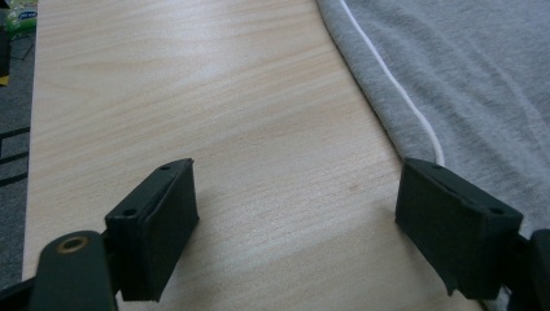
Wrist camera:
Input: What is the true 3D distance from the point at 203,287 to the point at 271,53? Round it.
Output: About 11 centimeters.
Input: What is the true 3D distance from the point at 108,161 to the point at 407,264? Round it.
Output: About 12 centimeters.
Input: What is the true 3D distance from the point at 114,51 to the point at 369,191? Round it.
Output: About 14 centimeters.
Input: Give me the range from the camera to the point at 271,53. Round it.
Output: About 15 centimeters.
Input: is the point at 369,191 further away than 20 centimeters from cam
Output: No.
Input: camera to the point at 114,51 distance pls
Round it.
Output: About 15 centimeters.
